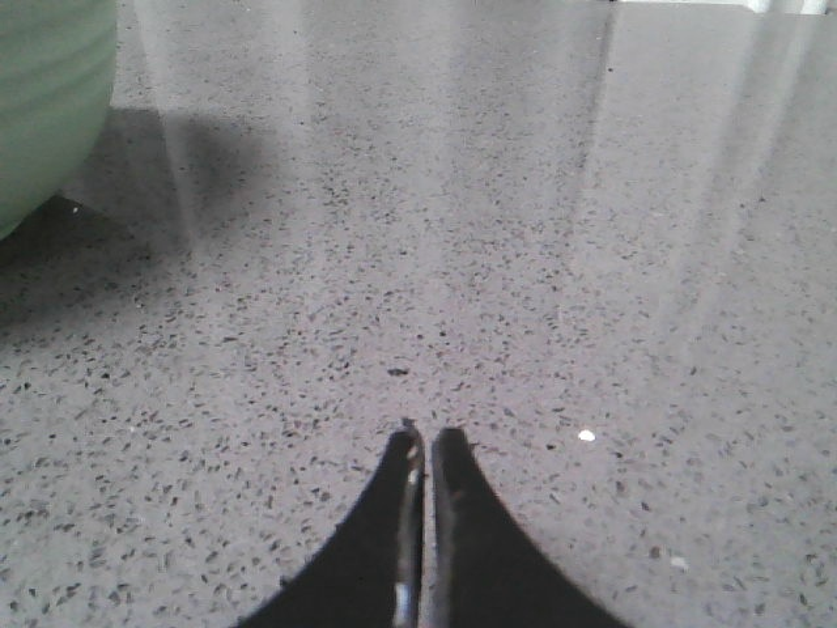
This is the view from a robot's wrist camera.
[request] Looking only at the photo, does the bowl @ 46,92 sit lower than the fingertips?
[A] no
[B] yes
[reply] A
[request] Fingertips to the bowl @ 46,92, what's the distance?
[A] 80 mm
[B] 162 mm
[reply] B
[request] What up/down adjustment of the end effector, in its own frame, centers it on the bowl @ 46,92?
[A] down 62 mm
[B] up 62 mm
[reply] B
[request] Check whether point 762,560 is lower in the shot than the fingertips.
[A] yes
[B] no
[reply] A
